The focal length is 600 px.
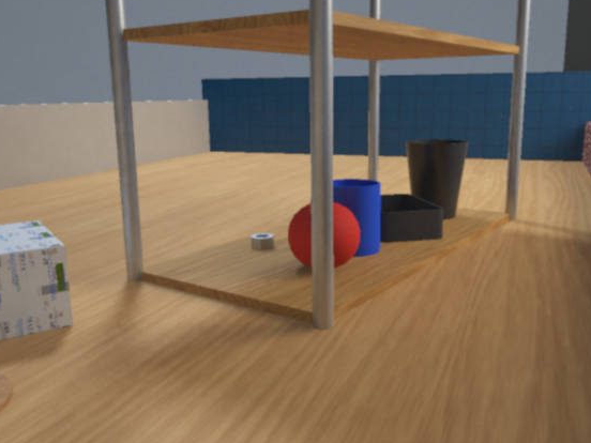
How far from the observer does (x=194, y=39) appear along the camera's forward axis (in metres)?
0.59

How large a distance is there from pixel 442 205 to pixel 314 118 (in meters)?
0.45

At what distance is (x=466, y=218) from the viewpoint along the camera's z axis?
34.57 inches

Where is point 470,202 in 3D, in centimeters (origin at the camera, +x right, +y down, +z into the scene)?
(31.2, -3.3, 106.0)

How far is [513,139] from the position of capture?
0.88 meters

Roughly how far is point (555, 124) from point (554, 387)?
142.9 centimetres

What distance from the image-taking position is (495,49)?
2.542ft

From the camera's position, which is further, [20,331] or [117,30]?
[117,30]

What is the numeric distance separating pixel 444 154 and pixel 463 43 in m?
0.19

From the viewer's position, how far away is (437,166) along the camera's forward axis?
0.85m

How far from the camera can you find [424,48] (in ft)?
2.43

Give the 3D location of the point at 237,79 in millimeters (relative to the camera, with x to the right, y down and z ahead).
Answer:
(-193, -468, 1989)

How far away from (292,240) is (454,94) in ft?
4.18

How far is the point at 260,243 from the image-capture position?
0.72 metres

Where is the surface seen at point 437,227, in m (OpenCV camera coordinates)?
(0.179, 0.007, 0.753)

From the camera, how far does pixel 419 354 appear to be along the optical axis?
0.45m

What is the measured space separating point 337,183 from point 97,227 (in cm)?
39.5

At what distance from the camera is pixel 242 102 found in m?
2.00

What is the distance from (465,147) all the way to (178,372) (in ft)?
1.90
